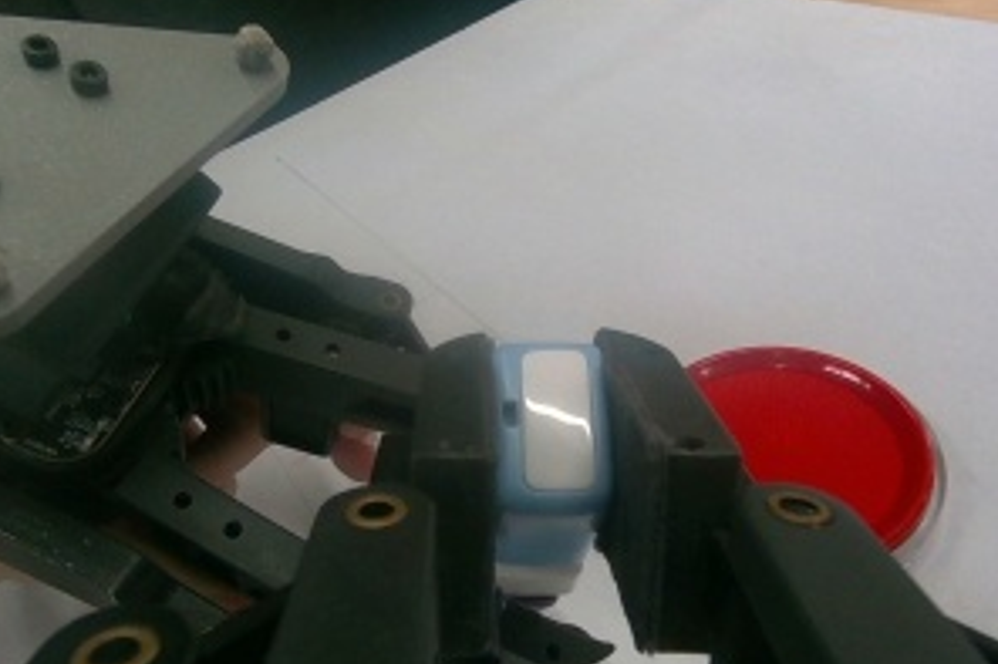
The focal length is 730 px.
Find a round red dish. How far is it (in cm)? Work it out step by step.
Pixel: (827, 429)
Opposite edges: (699, 365), (934, 489)
Size in pixels = sqrt((934 - 699)^2 + (489 - 365)^2) = 266 px
Actual size ≈ 6.8 cm
Distance from the camera = focal length * actual size / size in pixels = 730 * 6.8 / 266 = 18.7 cm
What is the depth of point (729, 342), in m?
0.244
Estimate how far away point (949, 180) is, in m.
0.273
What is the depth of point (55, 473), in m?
0.114
